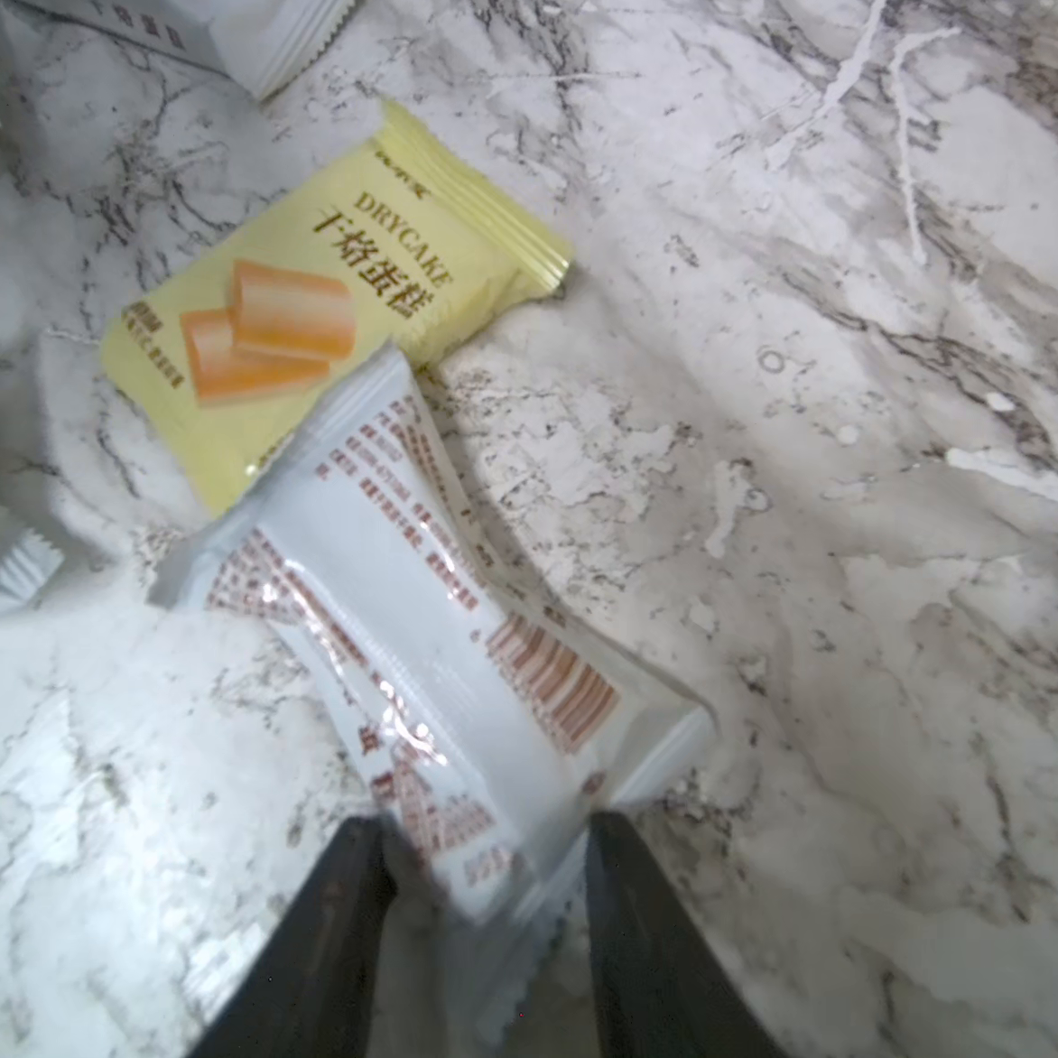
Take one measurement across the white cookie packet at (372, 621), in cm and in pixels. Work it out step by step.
Physical span ≈ 7.5 cm
Edge pixels: (254, 483), (581, 865)
Span in the image = √((581 − 254)² + (865 − 483)²) = 503 px
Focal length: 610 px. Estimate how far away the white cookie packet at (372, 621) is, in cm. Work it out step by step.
Depth = focal length × physical span ÷ span in the image = 610 × 7.5 ÷ 503 = 9.1 cm
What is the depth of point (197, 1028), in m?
0.09
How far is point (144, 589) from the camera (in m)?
0.11
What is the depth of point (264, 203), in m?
0.15
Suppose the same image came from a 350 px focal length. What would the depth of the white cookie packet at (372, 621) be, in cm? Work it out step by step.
Depth = focal length × physical span ÷ span in the image = 350 × 7.5 ÷ 503 = 5.2 cm
